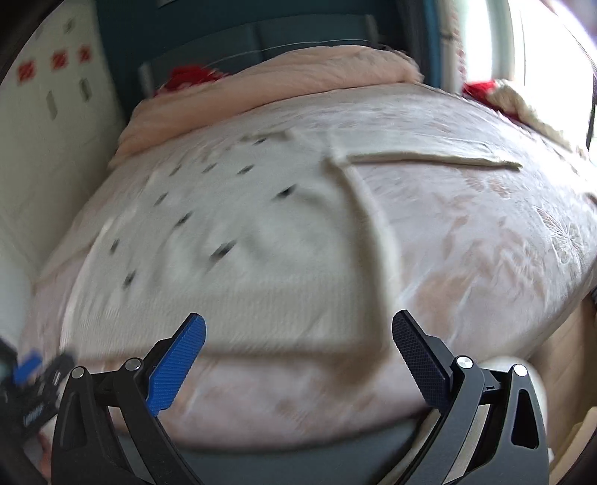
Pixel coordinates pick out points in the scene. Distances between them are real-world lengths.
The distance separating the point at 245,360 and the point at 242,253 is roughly 5.3 inches.
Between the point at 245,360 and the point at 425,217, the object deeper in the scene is the point at 425,217.
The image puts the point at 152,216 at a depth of 15.5 inches.
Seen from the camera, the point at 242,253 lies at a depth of 11.1 inches.
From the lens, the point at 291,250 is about 10.7 inches away.
